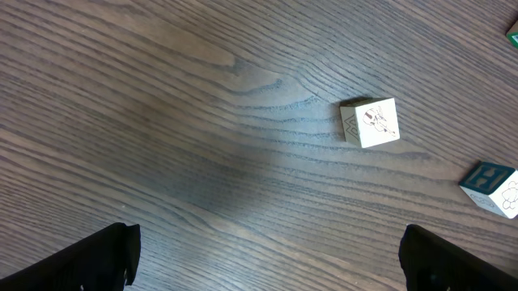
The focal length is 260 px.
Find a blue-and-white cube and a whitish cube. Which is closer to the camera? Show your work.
Blue-and-white cube: at (491, 186), depth ≈ 21.2 cm
Whitish cube: at (370, 122), depth ≈ 18.9 cm
Depths: 18.9 < 21.2
Answer: whitish cube
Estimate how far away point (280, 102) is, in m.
0.211
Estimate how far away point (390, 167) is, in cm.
22.8
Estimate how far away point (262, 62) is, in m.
0.205
